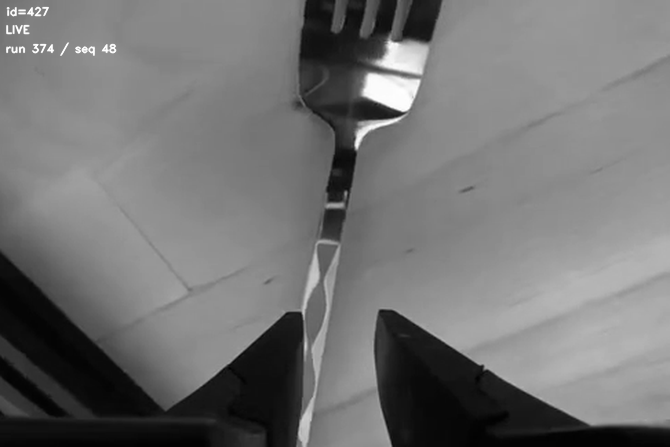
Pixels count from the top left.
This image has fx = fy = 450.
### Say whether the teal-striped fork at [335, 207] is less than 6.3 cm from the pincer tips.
Yes

